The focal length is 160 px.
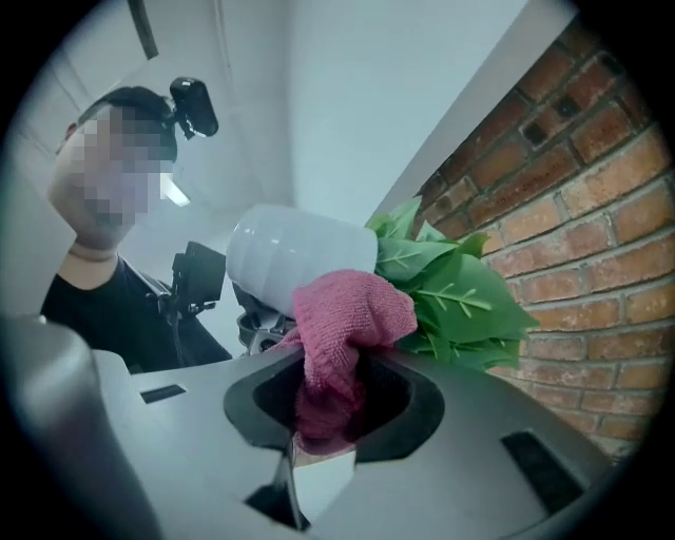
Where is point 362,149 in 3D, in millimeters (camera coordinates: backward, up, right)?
(-355, 312, 67)

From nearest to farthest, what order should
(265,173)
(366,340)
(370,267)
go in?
(366,340)
(370,267)
(265,173)

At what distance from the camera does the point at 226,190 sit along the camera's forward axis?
7.017 feet

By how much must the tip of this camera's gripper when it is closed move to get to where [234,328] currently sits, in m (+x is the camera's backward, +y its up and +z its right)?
(-2.050, -0.885, -1.589)

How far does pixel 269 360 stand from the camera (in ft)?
0.222

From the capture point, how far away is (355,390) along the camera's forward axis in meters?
0.077

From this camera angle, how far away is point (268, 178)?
2.177 metres

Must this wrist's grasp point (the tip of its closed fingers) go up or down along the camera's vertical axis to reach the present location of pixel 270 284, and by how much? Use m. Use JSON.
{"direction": "up", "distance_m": 0.042}

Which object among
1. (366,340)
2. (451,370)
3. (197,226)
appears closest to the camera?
(451,370)

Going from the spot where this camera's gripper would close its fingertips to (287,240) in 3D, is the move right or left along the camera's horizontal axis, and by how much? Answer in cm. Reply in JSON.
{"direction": "left", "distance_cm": 2.5}

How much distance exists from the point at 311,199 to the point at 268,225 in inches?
43.40

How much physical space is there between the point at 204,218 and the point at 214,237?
1.779 feet

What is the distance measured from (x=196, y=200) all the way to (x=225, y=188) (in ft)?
2.130

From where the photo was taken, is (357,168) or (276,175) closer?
(357,168)

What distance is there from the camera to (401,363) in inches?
2.60

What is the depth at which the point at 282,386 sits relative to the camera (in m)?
0.063

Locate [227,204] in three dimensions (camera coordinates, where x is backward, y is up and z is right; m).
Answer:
(-2.450, 1.180, -1.994)

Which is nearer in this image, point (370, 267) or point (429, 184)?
point (370, 267)

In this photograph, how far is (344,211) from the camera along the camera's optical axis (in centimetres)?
59.8

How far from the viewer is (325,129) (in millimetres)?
519

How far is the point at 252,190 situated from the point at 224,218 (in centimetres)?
79.9

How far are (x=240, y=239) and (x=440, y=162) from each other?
384mm

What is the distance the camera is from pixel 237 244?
103mm

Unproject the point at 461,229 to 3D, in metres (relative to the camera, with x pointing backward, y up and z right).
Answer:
(-0.316, 0.094, 0.296)

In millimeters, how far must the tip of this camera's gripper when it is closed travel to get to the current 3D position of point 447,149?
370

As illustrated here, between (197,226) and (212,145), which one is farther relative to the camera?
(197,226)
